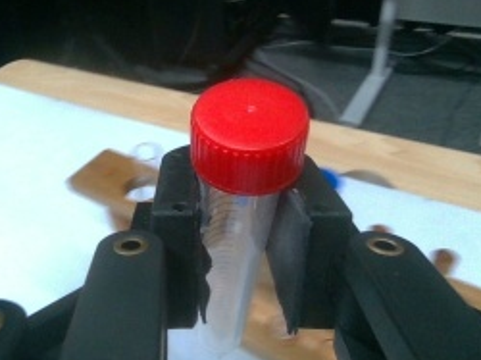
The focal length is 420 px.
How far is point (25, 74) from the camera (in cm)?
61.6
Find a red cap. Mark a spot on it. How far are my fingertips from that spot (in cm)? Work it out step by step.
Where the fingertips would meet: pixel (224, 183), depth ≈ 11.2 cm
Red cap: pixel (251, 114), depth ≈ 6.9 cm
Ahead = object depth - fingertip depth = 6.9 - 11.2 = -4.3 cm
Right of the fingertips ≈ 0.1 cm
Down from the fingertips ≈ -1.4 cm
Total distance = √(ahead² + right² + down²) = √((-4.3)² + 0.1² + (-1.4)²) = 4.5 cm
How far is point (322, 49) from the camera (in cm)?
192.2
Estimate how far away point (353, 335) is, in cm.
7.0
